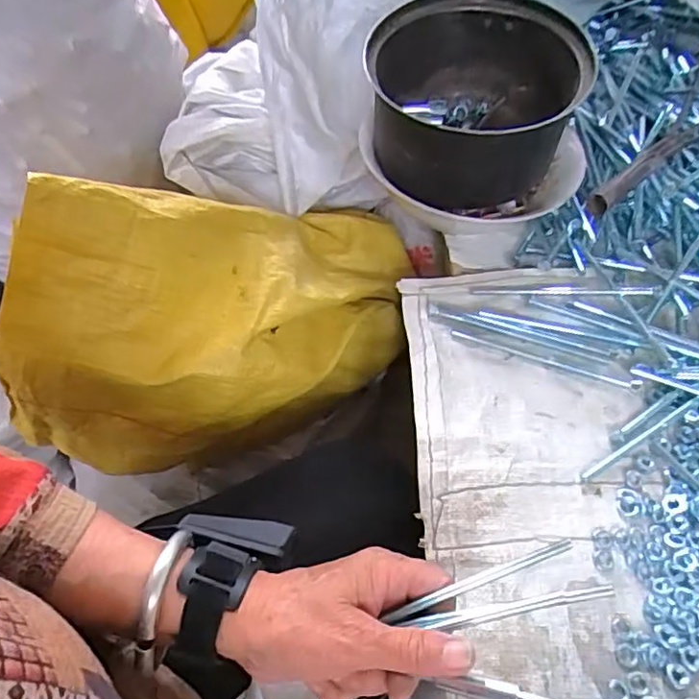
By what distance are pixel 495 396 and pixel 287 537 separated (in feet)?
0.608

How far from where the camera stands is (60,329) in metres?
0.437

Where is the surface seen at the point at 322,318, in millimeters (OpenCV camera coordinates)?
(-24, -26, 518)

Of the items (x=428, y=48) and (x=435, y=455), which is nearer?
(x=435, y=455)

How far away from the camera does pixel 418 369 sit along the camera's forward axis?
451 millimetres

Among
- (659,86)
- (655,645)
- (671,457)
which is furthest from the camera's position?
(659,86)

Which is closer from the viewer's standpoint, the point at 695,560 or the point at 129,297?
the point at 695,560

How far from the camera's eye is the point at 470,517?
38.6 centimetres

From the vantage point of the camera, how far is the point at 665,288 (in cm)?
49.7

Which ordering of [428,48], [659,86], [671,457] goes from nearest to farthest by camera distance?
[671,457], [428,48], [659,86]

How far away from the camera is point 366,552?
323mm

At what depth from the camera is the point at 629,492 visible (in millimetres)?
413

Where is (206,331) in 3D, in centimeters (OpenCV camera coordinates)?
(-11.3, -1.3, 47.2)

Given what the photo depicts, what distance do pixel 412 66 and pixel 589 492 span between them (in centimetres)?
40.3

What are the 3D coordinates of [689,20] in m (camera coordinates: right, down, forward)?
(0.456, -0.439, 0.846)

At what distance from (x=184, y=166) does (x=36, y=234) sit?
0.667 feet

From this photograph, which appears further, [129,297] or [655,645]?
[129,297]

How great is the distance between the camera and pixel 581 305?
49.7 cm

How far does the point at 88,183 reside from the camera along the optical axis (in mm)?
406

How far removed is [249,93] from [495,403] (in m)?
0.391

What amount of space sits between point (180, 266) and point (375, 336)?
215 millimetres

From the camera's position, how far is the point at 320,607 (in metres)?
0.295

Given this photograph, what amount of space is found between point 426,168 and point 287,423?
277mm
